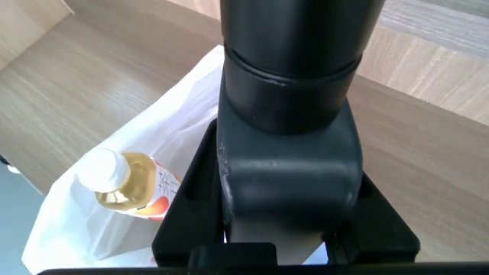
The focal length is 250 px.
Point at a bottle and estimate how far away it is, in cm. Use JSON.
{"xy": [134, 186], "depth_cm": 26.0}
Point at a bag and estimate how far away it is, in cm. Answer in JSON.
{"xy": [85, 236], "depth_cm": 32.7}
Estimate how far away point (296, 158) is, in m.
0.068
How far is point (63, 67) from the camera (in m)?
0.579
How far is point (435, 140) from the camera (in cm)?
40.3
